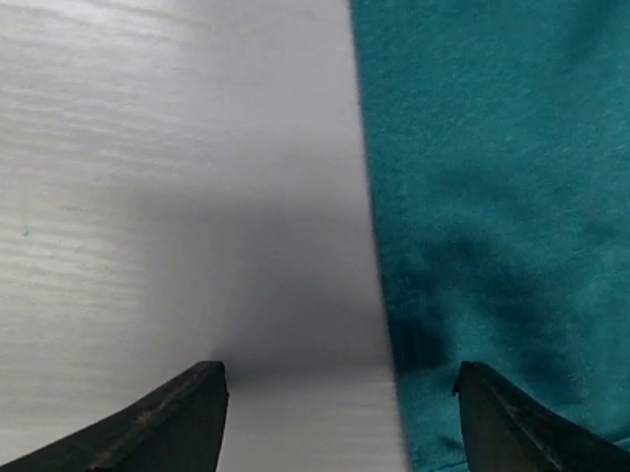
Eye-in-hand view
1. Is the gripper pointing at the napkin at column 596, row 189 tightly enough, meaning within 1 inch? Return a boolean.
false
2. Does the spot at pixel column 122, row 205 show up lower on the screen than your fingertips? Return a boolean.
False.
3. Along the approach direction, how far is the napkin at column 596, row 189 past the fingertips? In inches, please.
Around 1.3 inches forward.
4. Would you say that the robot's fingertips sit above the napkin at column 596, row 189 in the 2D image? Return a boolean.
False.
